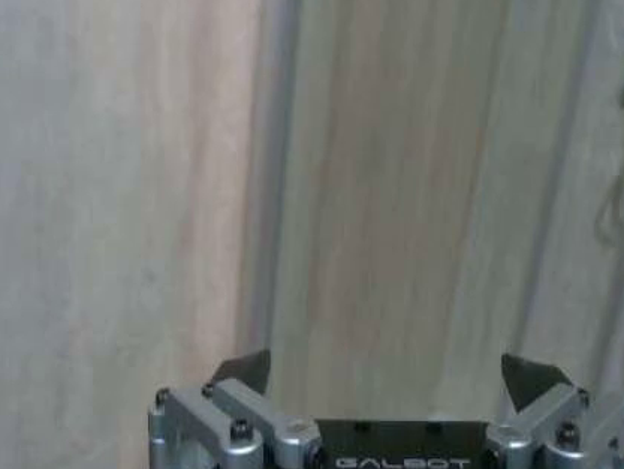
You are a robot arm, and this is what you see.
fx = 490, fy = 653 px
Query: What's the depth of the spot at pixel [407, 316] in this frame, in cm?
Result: approximately 120.3 cm
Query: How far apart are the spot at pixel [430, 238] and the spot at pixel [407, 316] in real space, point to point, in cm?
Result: approximately 15.4 cm
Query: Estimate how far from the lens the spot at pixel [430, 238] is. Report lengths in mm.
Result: approximately 1199 mm
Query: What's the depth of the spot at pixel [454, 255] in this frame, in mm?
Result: approximately 1344 mm
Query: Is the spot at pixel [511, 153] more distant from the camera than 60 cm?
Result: yes
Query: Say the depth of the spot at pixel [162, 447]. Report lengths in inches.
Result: approximately 6.2 in
